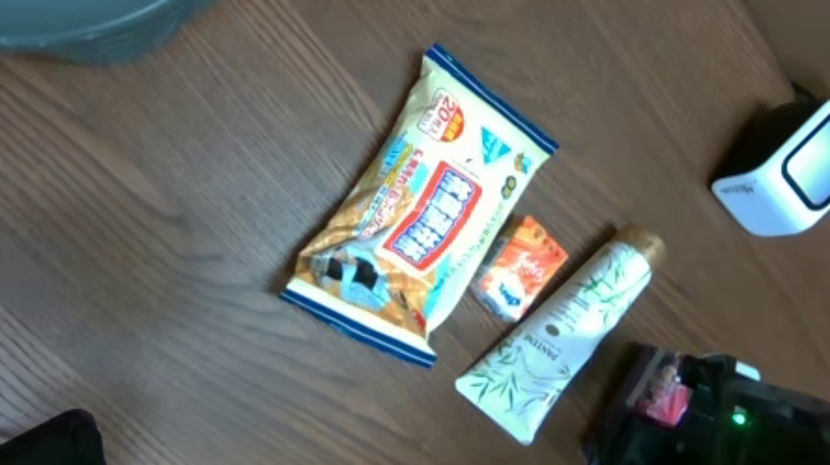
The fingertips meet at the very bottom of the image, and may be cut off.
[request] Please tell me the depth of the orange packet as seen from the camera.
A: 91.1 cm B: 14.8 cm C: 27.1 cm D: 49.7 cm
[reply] D
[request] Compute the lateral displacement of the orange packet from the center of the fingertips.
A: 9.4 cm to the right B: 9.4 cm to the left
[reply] A
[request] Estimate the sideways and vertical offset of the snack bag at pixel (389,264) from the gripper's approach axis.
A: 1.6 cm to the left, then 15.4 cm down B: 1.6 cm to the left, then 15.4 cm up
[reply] A
